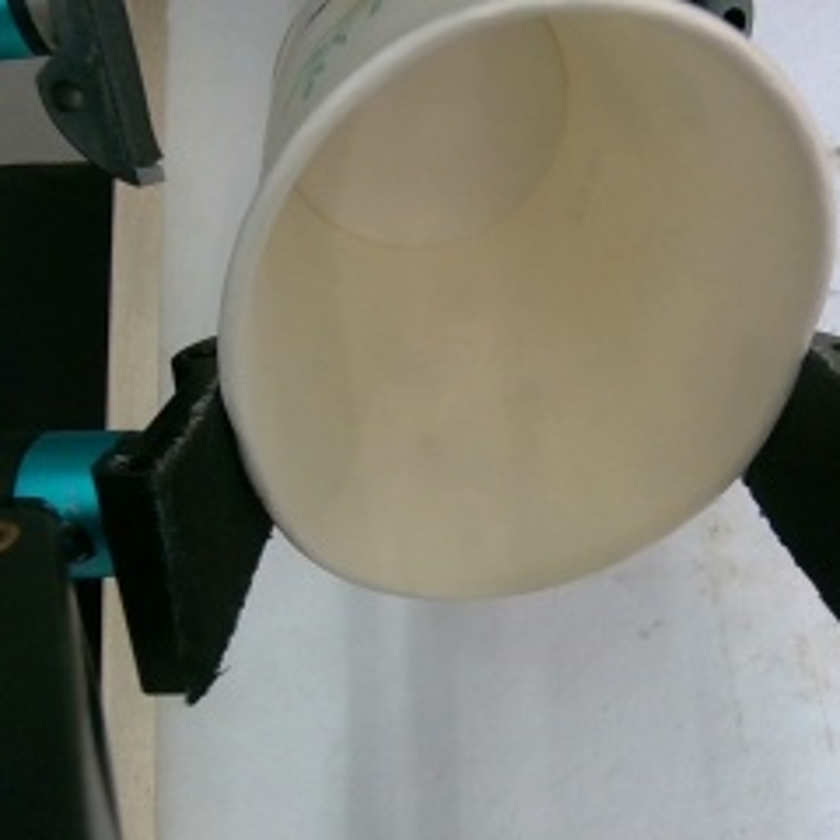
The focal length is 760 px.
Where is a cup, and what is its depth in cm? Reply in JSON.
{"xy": [526, 299], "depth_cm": 13.4}
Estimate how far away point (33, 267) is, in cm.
32.6
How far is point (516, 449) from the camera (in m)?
0.114
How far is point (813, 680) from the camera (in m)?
0.196
